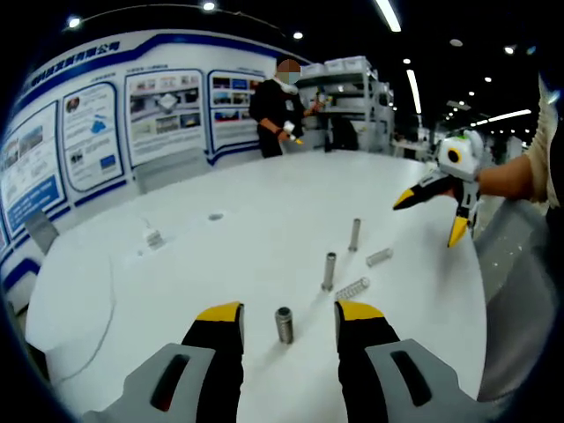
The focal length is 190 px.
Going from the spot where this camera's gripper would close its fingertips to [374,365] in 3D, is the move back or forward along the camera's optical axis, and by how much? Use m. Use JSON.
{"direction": "back", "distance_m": 0.070}

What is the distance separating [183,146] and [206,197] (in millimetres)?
1607

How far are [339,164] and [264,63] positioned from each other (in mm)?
2339

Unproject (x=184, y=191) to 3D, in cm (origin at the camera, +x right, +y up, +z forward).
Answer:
(-41.3, 9.9, 68.8)

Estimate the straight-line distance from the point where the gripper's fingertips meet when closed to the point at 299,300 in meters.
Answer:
0.12

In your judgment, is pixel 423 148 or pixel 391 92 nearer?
pixel 391 92

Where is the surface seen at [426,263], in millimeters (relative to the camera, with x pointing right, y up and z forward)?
(247, -84, 250)

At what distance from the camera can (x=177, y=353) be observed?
50mm

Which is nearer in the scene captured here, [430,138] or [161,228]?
[161,228]

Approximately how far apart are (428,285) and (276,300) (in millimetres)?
229

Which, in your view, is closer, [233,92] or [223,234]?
[223,234]

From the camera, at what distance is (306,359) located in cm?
14.8

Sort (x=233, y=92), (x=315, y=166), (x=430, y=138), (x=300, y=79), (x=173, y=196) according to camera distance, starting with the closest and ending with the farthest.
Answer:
1. (x=173, y=196)
2. (x=315, y=166)
3. (x=233, y=92)
4. (x=300, y=79)
5. (x=430, y=138)

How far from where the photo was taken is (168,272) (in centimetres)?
26.5

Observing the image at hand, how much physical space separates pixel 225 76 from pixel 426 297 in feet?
8.61

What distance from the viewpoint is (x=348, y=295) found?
0.720ft

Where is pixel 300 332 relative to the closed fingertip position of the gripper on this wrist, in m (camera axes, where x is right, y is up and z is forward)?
(0.014, -0.072, 0.064)

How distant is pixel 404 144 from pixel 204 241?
5834 millimetres

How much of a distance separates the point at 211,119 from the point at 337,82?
1.94 m

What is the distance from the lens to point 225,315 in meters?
0.09

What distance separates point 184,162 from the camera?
884 mm

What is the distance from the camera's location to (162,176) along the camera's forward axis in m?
0.81

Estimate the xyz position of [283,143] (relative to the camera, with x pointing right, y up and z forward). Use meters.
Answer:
(-0.015, 0.611, 1.493)

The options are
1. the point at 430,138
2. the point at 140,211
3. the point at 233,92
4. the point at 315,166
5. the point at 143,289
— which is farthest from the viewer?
the point at 430,138

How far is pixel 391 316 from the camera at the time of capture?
17.9 centimetres

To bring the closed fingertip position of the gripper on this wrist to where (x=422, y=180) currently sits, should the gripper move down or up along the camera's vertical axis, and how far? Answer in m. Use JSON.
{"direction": "up", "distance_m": 0.123}

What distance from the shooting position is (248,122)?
229.4 centimetres
